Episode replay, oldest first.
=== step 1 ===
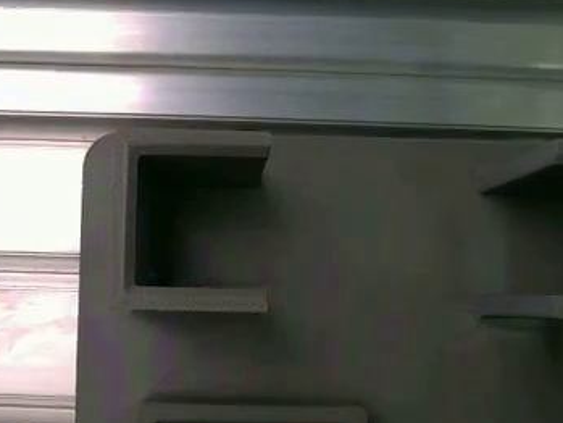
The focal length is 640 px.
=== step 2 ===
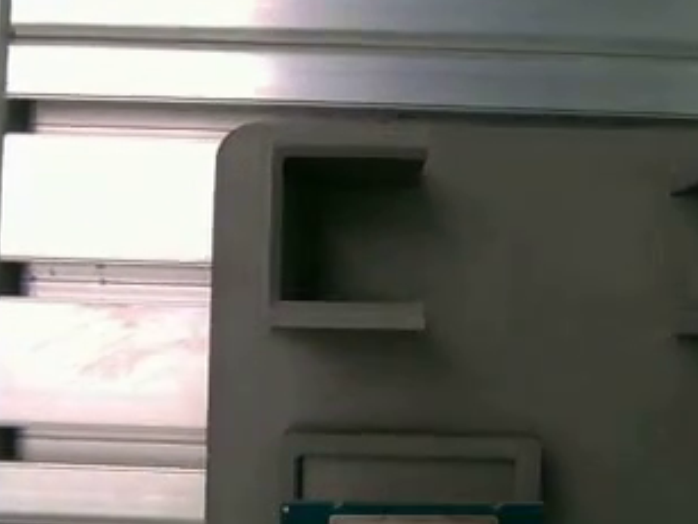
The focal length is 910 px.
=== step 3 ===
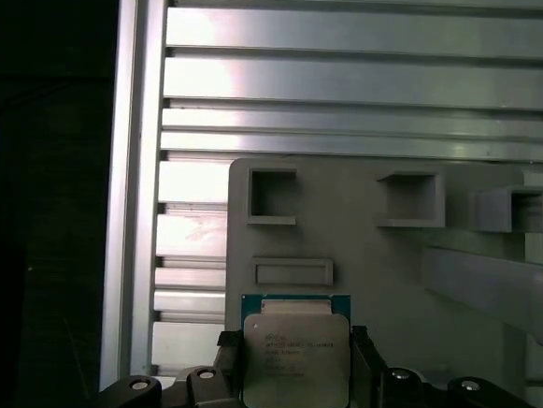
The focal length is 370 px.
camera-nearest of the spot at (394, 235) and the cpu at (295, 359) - The cpu at (295, 359).
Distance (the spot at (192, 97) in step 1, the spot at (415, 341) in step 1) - 4 inches.
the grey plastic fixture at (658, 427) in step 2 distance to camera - 8 inches.
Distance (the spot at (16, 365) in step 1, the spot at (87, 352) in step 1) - 1 inch.
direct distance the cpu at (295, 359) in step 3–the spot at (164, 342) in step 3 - 6 inches.
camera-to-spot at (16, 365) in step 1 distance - 7 inches.
